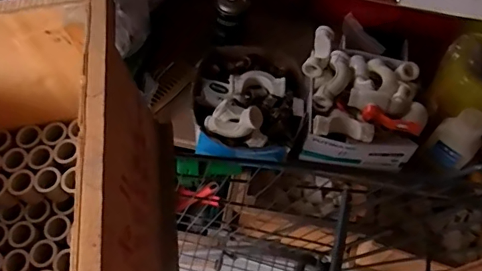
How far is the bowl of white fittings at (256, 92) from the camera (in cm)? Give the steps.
Edge pixels: (192, 101), (305, 101)
Actual size ~ 19.8 cm
Size in pixels = 305 - 192 = 113 px
Focal length ~ 470 px
Depth = focal length * actual size / size in pixels = 470 * 19.8 / 113 = 82.4 cm
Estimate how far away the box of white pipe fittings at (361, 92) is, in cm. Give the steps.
Edge pixels: (326, 25), (326, 163)
Actual size ~ 25.1 cm
Size in pixels = 163 - 25 = 138 px
Depth = focal length * actual size / size in pixels = 470 * 25.1 / 138 = 85.5 cm
